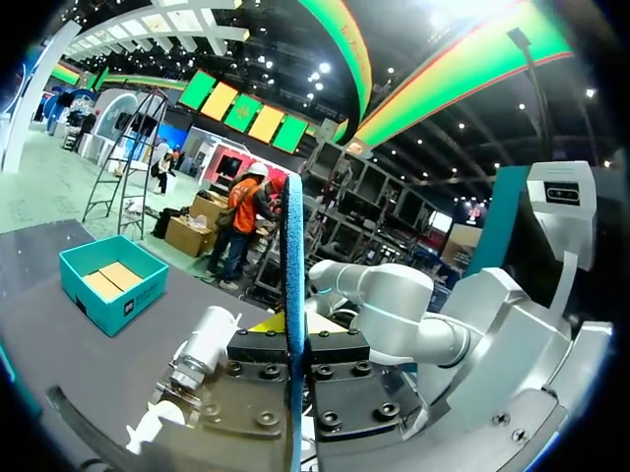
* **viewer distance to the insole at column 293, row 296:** 0.09 metres
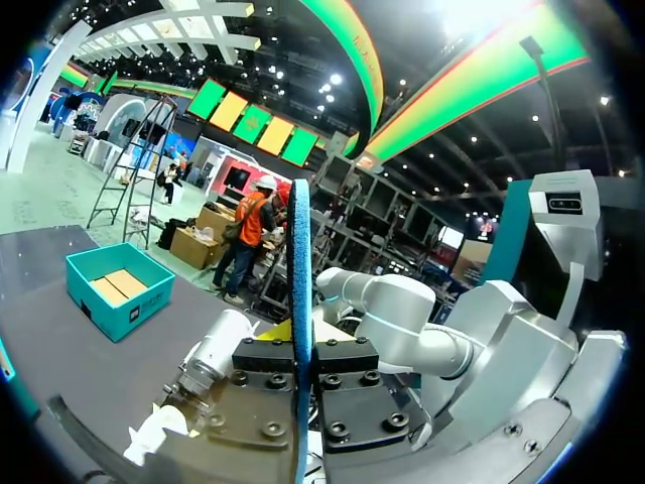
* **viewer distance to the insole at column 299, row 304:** 0.09 metres
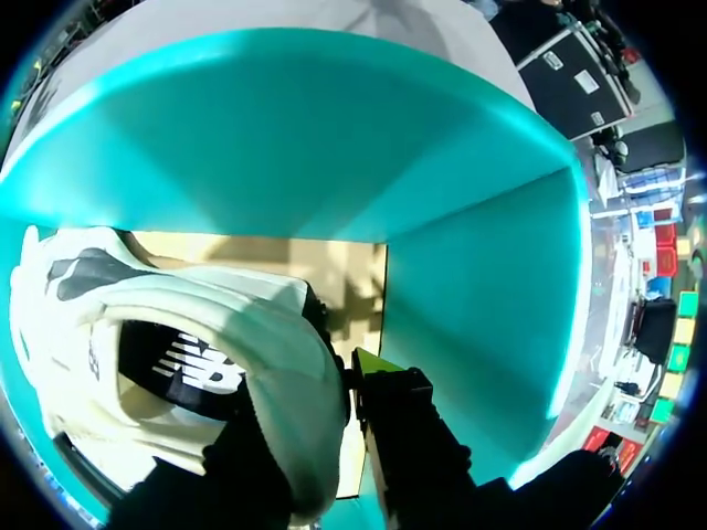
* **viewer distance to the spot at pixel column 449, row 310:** 0.09 metres
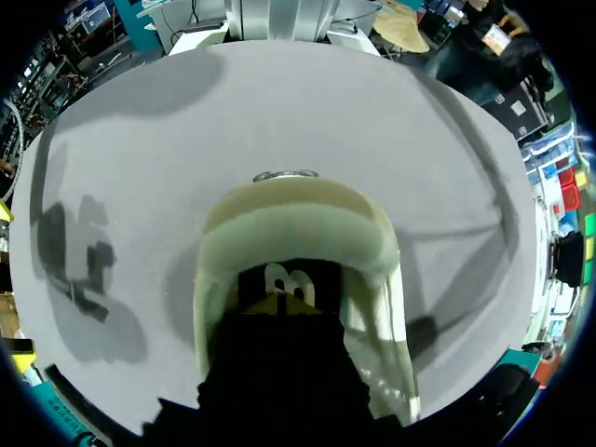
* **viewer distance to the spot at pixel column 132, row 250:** 0.13 metres
